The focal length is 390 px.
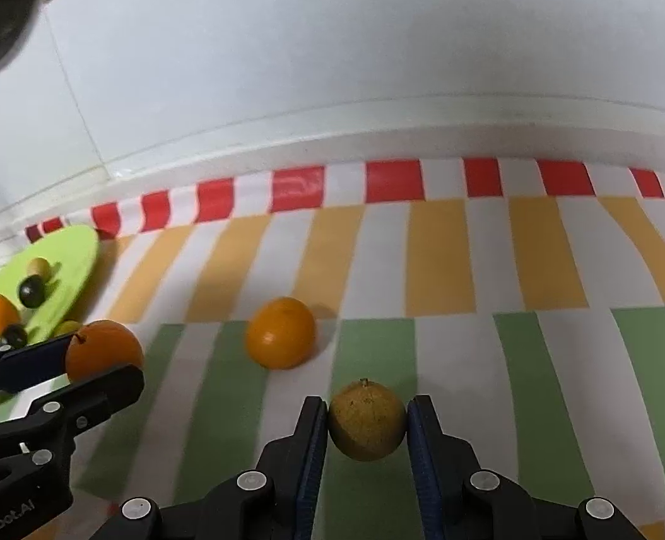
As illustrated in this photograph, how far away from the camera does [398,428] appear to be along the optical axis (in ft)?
0.332

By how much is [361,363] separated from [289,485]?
110mm

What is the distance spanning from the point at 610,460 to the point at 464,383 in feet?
0.246

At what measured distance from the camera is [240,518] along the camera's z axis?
0.060m

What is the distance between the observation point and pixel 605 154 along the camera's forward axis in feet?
0.817

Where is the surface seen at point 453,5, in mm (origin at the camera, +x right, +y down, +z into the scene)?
(79, -188, 217)

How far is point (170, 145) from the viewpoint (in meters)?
0.319

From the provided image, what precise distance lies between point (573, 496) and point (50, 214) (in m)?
0.511

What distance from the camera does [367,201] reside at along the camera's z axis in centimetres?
28.1

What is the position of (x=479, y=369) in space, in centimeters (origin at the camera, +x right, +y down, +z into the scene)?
(6.5, 4.4, 16.1)

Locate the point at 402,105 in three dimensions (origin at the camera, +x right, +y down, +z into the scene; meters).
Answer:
(0.051, -0.126, 0.274)

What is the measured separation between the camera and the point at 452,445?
8.3 centimetres

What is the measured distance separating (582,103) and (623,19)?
8.5 cm

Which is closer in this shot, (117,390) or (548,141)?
(117,390)

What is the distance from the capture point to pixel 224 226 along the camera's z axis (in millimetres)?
298

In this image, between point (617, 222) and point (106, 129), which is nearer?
point (617, 222)

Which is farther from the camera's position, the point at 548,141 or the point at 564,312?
the point at 548,141

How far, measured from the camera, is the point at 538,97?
251 mm

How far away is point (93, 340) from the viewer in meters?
0.145

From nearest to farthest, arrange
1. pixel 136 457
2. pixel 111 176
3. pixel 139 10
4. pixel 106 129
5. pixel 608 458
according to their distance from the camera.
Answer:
pixel 608 458
pixel 136 457
pixel 139 10
pixel 106 129
pixel 111 176

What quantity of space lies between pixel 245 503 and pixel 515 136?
29.1 cm

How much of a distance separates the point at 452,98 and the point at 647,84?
17.5cm

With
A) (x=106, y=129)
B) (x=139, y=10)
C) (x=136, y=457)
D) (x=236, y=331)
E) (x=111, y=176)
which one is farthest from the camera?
(x=111, y=176)
